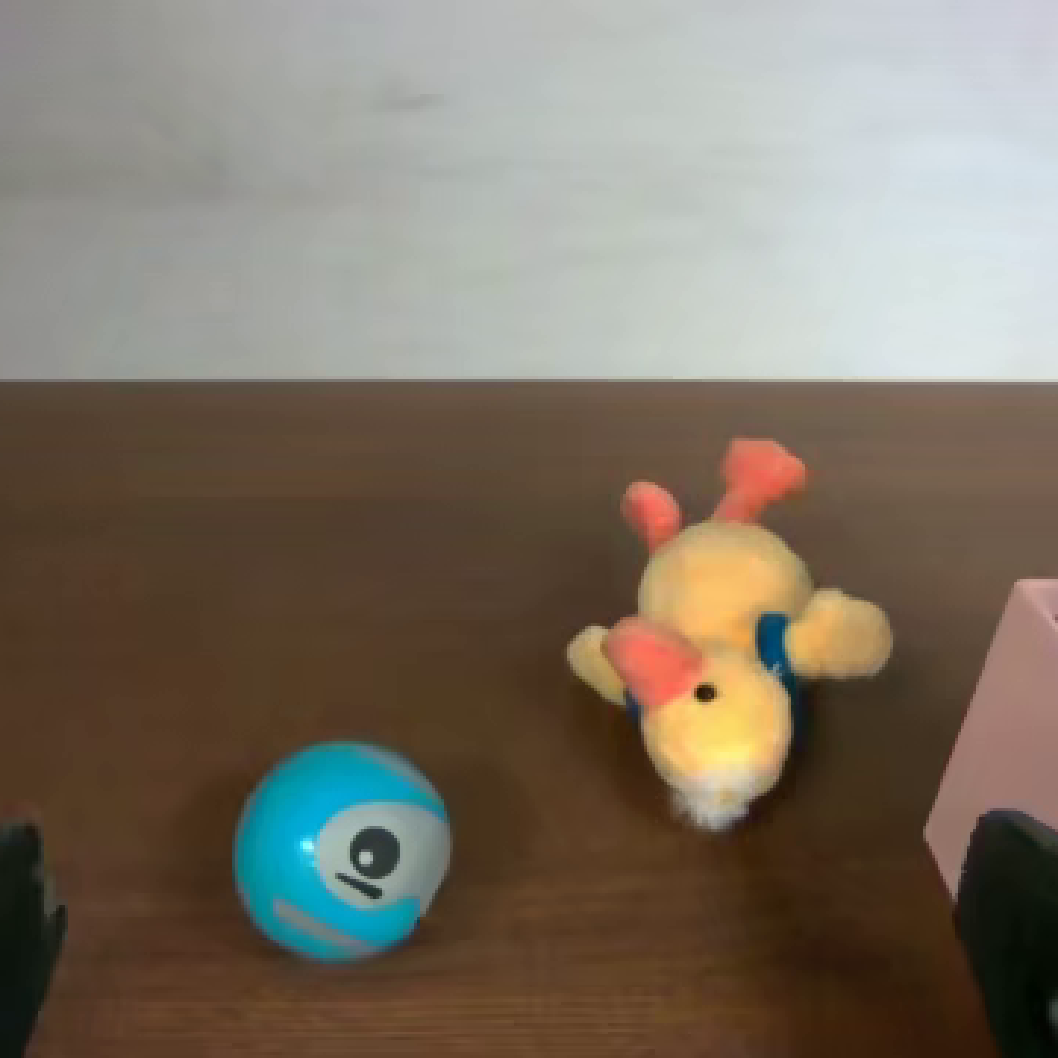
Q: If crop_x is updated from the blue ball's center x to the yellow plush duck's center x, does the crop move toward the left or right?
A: right
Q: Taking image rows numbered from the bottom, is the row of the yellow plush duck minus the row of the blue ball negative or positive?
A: positive
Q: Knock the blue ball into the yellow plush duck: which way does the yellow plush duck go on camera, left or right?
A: right
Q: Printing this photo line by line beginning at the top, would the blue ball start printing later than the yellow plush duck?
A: yes
